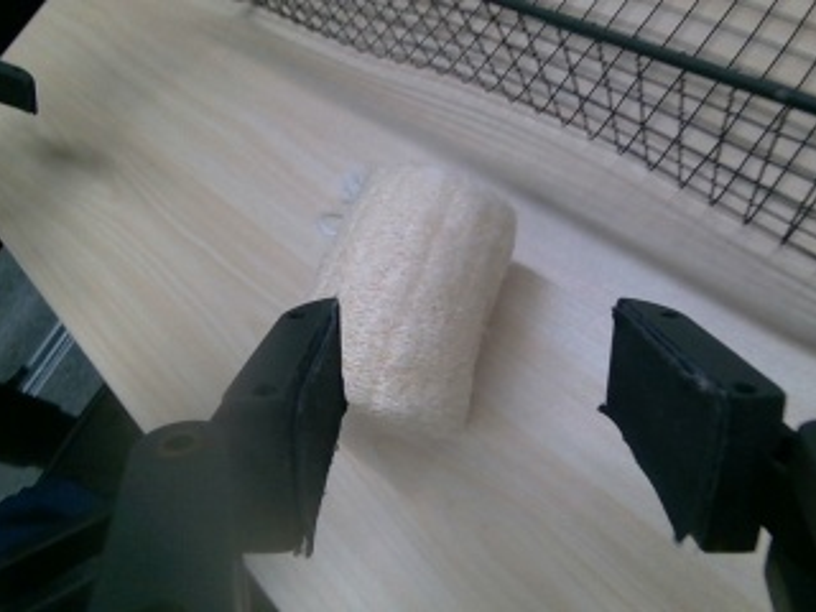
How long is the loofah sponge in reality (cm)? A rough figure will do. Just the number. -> 8
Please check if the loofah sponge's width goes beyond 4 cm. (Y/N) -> Y
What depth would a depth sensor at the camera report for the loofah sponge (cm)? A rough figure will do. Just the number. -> 16
